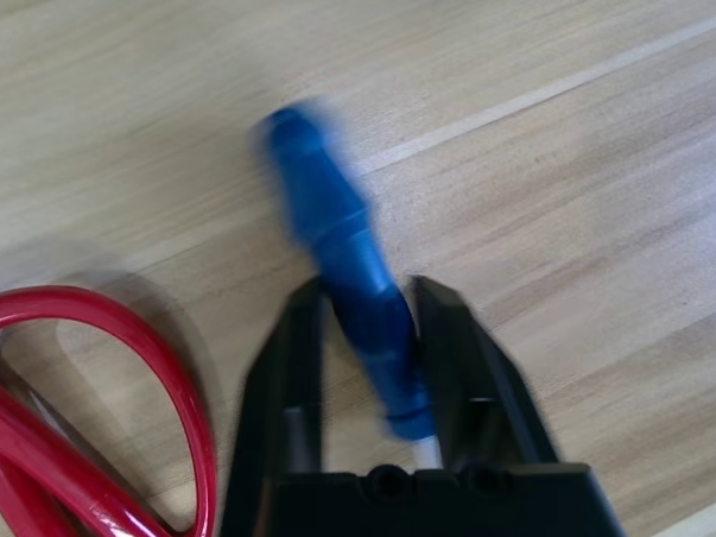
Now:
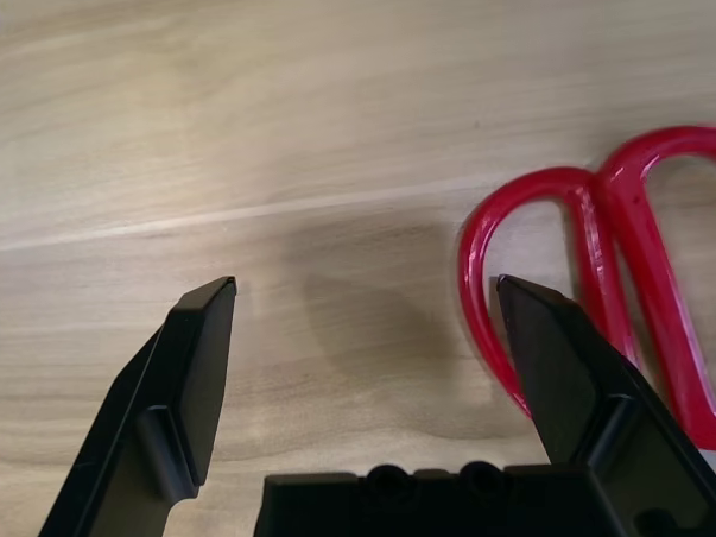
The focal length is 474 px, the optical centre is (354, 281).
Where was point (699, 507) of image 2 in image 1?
on the gripper
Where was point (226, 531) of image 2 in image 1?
out of view
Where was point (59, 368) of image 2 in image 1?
out of view
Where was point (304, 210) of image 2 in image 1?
out of view
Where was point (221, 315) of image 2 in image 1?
on the gripper
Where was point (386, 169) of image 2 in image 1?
out of view
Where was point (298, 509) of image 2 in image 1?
on the gripper
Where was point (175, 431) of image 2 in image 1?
on the gripper
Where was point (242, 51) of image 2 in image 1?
out of view
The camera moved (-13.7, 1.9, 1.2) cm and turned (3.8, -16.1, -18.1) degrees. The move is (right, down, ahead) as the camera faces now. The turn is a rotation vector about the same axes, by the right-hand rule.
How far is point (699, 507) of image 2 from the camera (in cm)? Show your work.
In image 1: it moves with the camera, so can't triangulate
Depth ≈ 6.7 cm
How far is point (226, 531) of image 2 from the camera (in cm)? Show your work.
In image 1: out of view, so can't triangulate
Depth ≈ 17.6 cm
